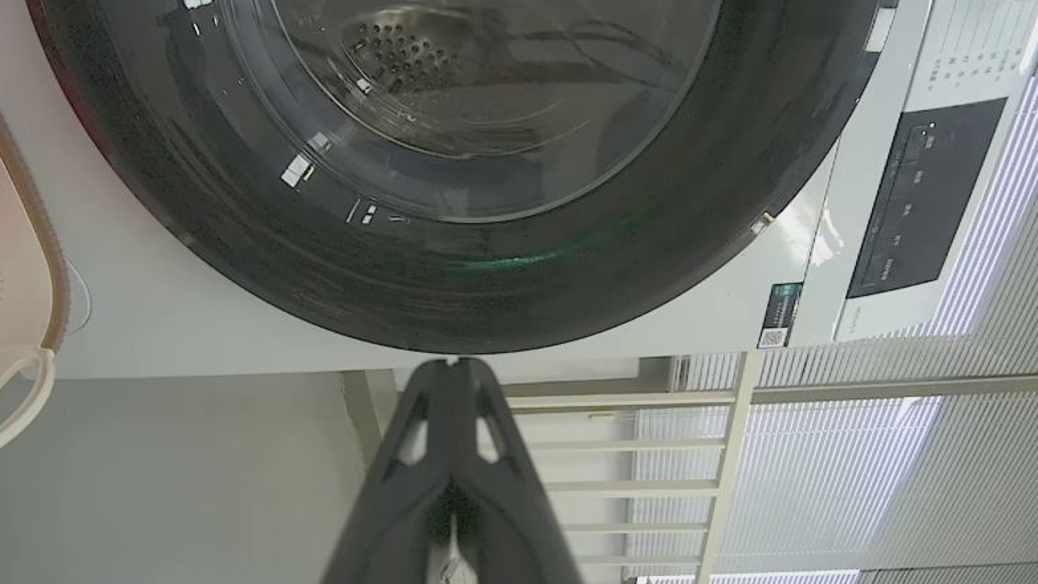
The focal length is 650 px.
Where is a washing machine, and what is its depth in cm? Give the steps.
Position in the image: (539, 71)
Endpoints: (63, 87), (1024, 87)
Size in pixels = 1024 - 63 = 961 px
True size: about 61.7 cm
Distance from the camera = focal length * true size / size in pixels = 650 * 61.7 / 961 = 41.7 cm
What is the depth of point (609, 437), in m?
1.943
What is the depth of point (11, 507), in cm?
60.9
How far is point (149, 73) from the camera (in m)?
0.391
